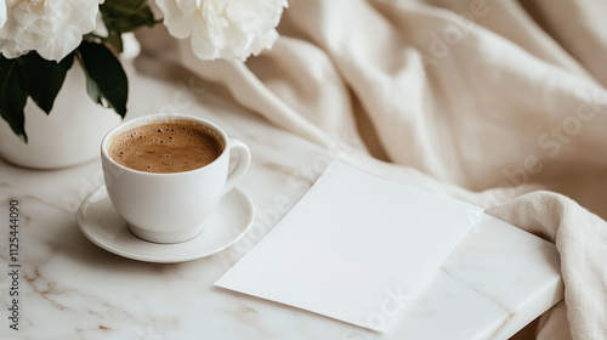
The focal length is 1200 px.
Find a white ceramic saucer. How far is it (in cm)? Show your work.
Pixel: (149, 251)
Edge pixels: (81, 230), (250, 226)
Apparent size = sqrt((250 - 81)^2 + (230 - 226)^2) = 169 px
Physical size: about 12.9 cm
Distance from the camera = focal length * physical size / apparent size = 1200 * 12.9 / 169 = 91.6 cm
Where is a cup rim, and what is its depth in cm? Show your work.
Pixel: (153, 120)
Edge pixels: (101, 141), (227, 136)
Apparent size = sqrt((227 - 101)^2 + (141 - 136)^2) = 126 px
Physical size: about 9.6 cm
Distance from the camera = focal length * physical size / apparent size = 1200 * 9.6 / 126 = 91.4 cm
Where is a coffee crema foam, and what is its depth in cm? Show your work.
Pixel: (166, 147)
Edge pixels: (108, 149), (222, 143)
Apparent size = sqrt((222 - 108)^2 + (149 - 143)^2) = 114 px
Physical size: about 8.6 cm
Distance from the camera = focal length * physical size / apparent size = 1200 * 8.6 / 114 = 90.5 cm
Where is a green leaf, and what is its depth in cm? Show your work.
Pixel: (103, 77)
Edge pixels: (86, 41), (124, 115)
Apparent size = sqrt((124 - 86)^2 + (115 - 41)^2) = 83 px
Physical size: about 6.6 cm
Distance from the camera = focal length * physical size / apparent size = 1200 * 6.6 / 83 = 95.4 cm
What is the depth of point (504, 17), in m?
1.155
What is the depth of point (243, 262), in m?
0.908
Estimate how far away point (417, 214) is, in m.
0.972
